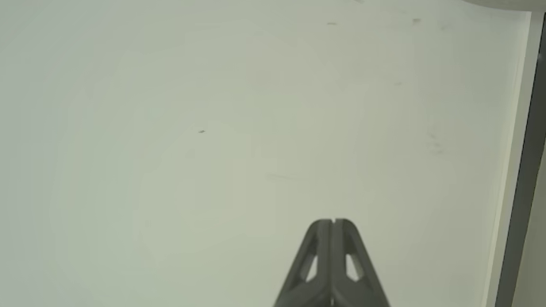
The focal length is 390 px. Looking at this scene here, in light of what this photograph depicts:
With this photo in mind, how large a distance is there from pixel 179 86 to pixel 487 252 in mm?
624

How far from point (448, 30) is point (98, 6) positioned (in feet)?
1.619

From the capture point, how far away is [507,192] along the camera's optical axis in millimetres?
643

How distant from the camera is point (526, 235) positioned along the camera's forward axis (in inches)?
26.54

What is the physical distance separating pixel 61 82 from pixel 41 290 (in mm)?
368

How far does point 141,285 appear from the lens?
739mm

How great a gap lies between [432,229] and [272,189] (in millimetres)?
307

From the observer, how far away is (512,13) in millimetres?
566

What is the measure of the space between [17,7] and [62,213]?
0.991ft

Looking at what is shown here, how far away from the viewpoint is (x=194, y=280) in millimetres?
735

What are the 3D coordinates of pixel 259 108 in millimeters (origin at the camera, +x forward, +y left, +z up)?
(646, 17, 69)

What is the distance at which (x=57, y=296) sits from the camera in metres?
0.737

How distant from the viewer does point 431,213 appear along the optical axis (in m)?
0.676

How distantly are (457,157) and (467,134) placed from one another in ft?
0.137

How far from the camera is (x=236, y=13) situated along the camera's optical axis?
23.93 inches

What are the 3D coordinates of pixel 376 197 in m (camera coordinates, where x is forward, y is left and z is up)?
(0.674, -0.183, -0.074)

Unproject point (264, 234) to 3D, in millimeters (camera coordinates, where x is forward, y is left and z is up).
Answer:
(708, 15, -145)

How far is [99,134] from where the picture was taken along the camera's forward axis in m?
0.661
